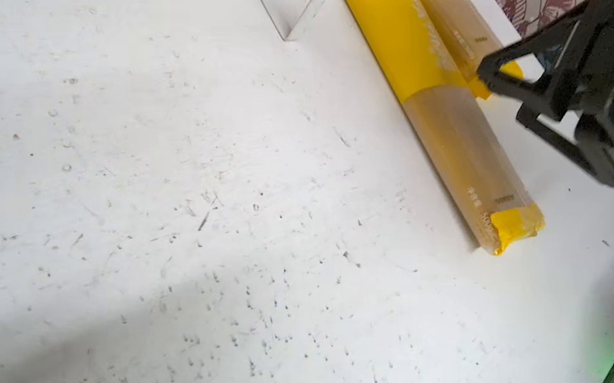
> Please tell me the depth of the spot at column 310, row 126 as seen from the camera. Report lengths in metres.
Approximately 0.296 meters.
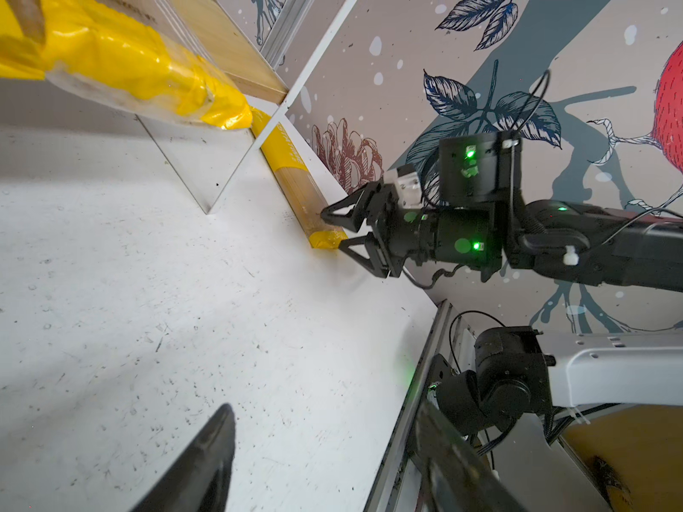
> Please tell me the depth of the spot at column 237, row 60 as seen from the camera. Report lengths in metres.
Approximately 0.219 meters.
